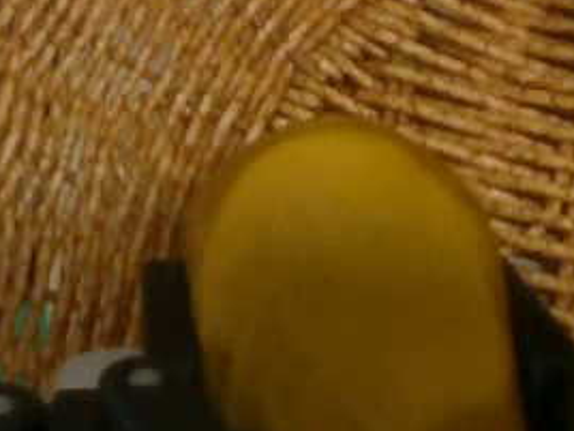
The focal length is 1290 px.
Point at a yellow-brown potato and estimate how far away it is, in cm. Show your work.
Pixel: (343, 260)
Edges: (203, 351), (504, 308)
Apparent size = sqrt((504 - 203)^2 + (351 - 308)^2) = 304 px
Real size ≈ 3.8 cm
Distance from the camera = focal length * real size / apparent size = 1290 * 3.8 / 304 = 16.1 cm
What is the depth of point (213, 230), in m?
0.175
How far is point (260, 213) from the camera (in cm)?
17.3
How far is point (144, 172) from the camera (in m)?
0.239
